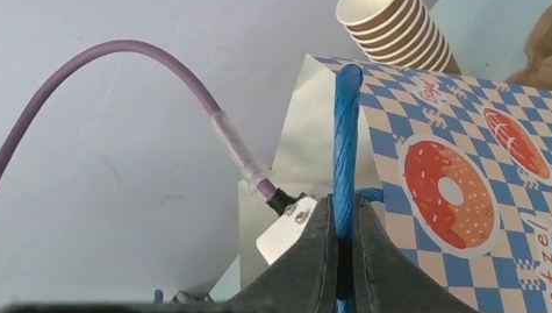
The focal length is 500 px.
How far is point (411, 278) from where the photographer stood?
0.283ft

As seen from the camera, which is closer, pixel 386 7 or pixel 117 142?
pixel 386 7

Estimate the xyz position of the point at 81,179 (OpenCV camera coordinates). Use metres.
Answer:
(-0.254, 0.031, 0.710)

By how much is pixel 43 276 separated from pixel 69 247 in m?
0.050

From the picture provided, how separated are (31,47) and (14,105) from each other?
0.239ft

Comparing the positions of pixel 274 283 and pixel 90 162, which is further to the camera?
pixel 90 162

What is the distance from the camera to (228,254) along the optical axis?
0.854m

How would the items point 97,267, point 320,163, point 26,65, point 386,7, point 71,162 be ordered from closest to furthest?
point 320,163 → point 386,7 → point 26,65 → point 71,162 → point 97,267

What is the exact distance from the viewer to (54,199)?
2.306ft

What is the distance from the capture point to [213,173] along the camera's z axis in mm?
793

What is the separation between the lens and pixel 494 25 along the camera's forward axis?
26.76 inches

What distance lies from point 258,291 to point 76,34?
0.633 m

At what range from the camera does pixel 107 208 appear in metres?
0.739

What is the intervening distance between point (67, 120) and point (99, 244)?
0.186m

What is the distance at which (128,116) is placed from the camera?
0.708m

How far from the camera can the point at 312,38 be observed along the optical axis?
2.585 feet

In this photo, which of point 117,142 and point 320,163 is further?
point 117,142

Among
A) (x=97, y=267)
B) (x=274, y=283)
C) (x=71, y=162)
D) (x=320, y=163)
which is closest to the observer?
(x=274, y=283)

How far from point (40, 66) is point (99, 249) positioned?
0.265 m

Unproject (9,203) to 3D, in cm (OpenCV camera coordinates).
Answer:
(-32.9, 5.8, 68.1)

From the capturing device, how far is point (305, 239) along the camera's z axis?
11.1 cm

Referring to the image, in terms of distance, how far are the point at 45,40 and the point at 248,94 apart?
10.65 inches

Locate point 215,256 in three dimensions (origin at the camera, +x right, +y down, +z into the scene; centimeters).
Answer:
(-9.5, 16.4, 84.5)
